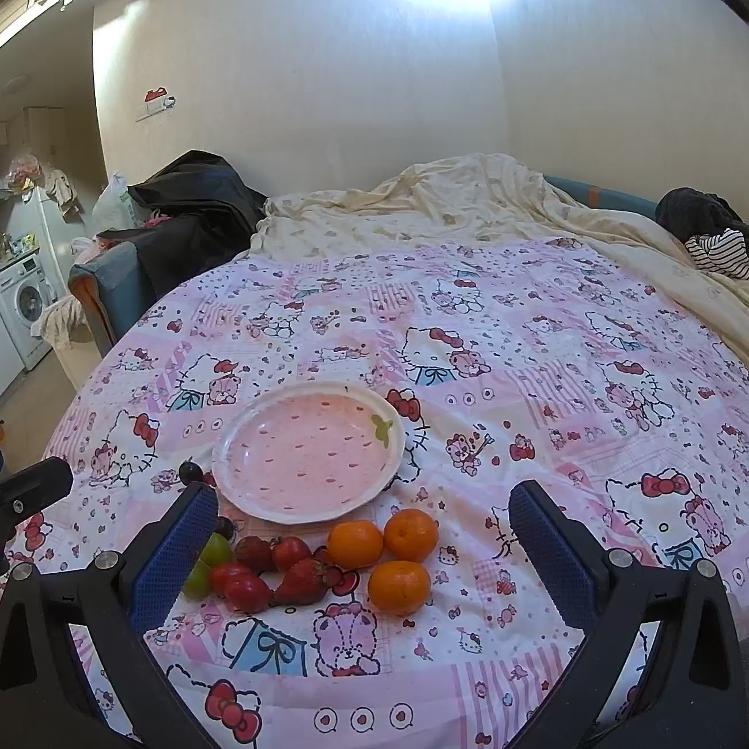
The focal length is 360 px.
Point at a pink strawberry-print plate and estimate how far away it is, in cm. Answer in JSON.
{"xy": [311, 451], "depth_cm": 37.5}
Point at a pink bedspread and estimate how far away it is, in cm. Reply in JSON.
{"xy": [519, 360], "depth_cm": 43.5}
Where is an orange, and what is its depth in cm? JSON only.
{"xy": [398, 586], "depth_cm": 20.9}
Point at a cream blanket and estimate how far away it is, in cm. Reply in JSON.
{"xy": [475, 199], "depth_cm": 126.9}
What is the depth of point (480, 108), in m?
1.316
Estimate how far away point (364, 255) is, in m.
0.919
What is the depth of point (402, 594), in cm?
20.6
